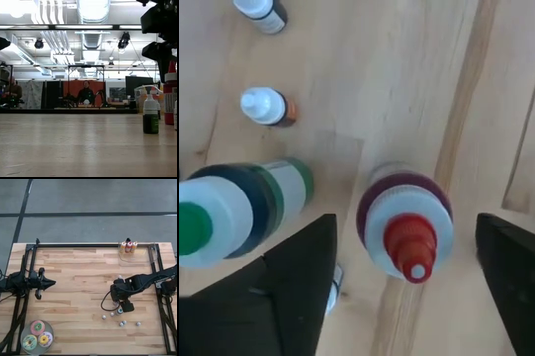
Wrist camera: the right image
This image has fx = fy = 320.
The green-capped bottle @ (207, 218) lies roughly 6.4 centimetres from the fingertips.
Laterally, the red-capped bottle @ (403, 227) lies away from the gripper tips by 0.5 centimetres to the left.
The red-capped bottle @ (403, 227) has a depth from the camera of 8.7 centimetres.
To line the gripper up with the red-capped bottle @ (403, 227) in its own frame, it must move 1.2 centimetres up.
